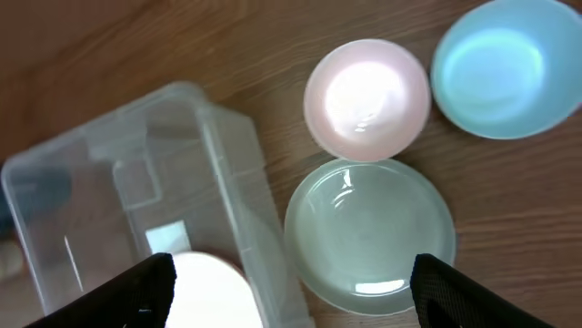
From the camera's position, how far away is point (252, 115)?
37.9 cm

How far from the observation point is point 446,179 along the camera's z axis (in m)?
0.32

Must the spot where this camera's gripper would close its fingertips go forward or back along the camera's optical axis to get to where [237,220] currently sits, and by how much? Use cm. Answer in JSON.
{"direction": "forward", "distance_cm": 15.8}

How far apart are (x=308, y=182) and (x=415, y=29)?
8.09 inches

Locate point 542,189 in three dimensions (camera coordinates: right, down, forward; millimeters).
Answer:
(253, 27, 291)

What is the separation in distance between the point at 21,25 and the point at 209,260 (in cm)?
50.2

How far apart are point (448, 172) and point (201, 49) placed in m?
0.34

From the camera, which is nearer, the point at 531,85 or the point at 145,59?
the point at 531,85

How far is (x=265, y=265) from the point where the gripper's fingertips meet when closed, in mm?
207

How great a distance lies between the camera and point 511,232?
303 millimetres

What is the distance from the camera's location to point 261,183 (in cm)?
35.5

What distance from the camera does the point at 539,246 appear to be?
297 millimetres

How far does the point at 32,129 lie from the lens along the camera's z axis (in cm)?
50.9

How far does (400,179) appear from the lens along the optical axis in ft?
1.09

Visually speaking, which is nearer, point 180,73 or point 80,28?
point 180,73

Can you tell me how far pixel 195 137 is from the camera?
1.317 feet

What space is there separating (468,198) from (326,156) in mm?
160

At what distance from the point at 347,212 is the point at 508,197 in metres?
0.17

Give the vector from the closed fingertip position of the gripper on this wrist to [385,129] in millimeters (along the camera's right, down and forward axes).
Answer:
(102, -69, 215)

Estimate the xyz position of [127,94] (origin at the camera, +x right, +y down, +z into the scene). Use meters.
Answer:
(-0.239, -0.102, 0.436)

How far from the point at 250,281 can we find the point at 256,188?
0.11m

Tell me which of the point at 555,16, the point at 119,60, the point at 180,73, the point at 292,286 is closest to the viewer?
the point at 555,16

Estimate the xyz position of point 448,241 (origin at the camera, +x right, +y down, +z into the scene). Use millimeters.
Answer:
(177, 87, 323)

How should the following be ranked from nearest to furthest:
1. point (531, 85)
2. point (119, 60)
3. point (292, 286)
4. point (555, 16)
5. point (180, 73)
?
point (555, 16)
point (531, 85)
point (292, 286)
point (180, 73)
point (119, 60)

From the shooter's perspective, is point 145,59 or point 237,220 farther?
point 145,59

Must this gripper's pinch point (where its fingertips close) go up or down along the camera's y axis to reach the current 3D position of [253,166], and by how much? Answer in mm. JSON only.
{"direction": "up", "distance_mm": 31}

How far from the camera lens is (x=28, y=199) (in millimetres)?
339
